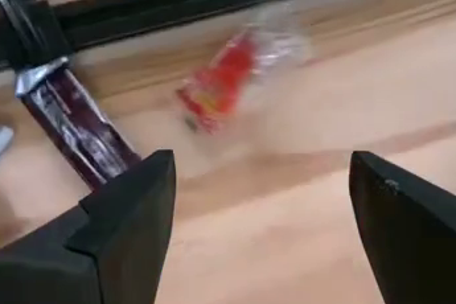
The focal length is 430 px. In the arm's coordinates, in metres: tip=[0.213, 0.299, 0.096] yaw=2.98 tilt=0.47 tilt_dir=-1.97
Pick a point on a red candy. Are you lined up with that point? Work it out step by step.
Red candy: pixel (224, 81)
Going straight down, the gripper lands at: (223, 159)
Offset right in the image ≈ -0.001 m
Offset up in the image ≈ 0.039 m
Image right, in the arm's axes = (cos(yaw), sin(yaw)) = (cos(2.98), sin(2.98)) = (-0.987, 0.161)
Image up, in the arm's axes = (-sin(yaw), cos(yaw)) = (-0.161, -0.987)
Move = offset right × image right + offset up × image up = -0.001 × (-0.987, 0.161) + 0.039 × (-0.161, -0.987) = (-0.005, -0.039) m
Target = tip + move = (0.213, 0.299) + (-0.005, -0.039) = (0.208, 0.260) m
Length of the move = √((-0.005)² + (-0.039)²) = 0.039 m
Lined up (within 0.02 m)? 0.039 ≥ 0.02, so no
